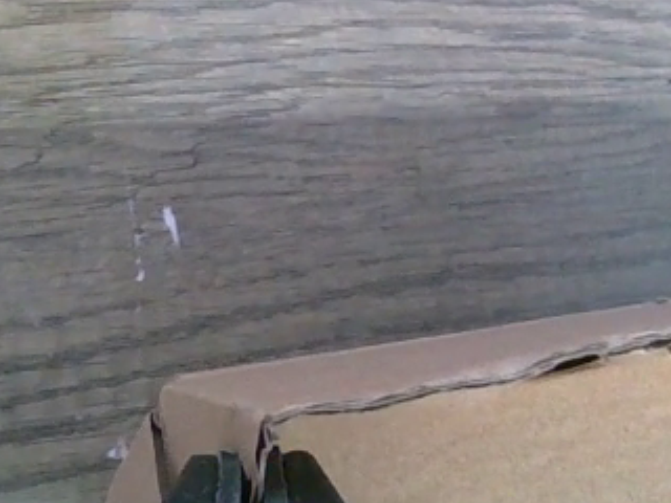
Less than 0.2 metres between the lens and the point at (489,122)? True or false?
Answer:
false
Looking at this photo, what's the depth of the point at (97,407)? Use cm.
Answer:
21.3
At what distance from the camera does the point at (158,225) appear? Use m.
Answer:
0.231
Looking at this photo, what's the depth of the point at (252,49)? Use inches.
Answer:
10.1
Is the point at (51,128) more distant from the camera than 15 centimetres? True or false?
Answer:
true
